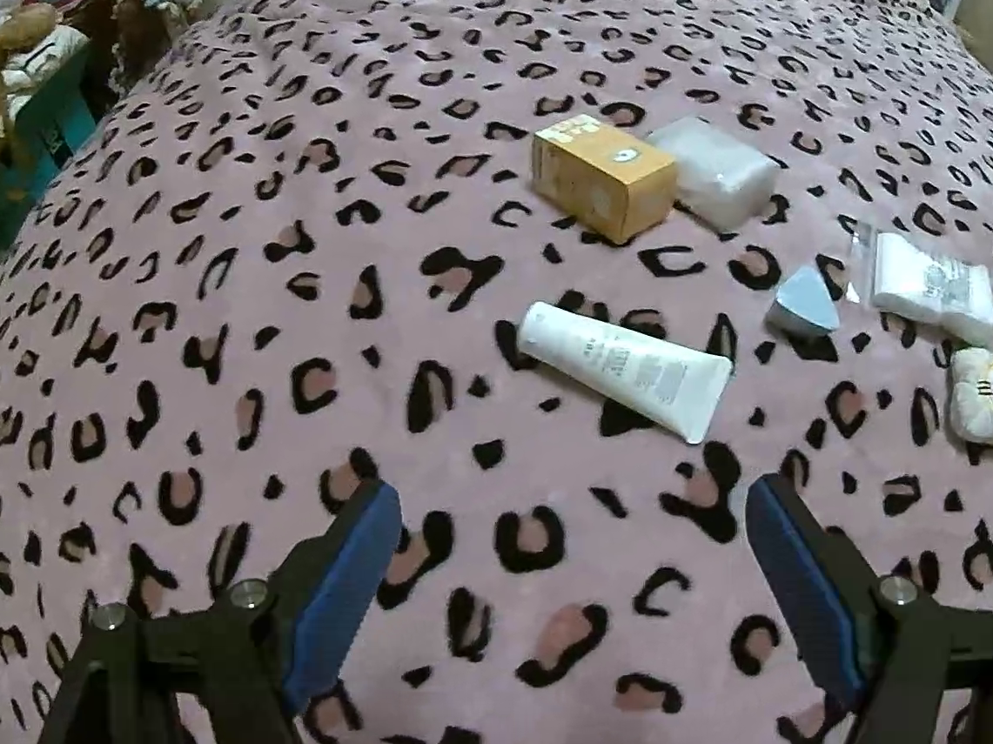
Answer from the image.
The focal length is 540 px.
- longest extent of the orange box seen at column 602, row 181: 9.8cm
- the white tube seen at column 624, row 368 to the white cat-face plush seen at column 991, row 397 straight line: 23.1cm
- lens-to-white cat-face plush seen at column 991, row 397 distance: 25.2cm
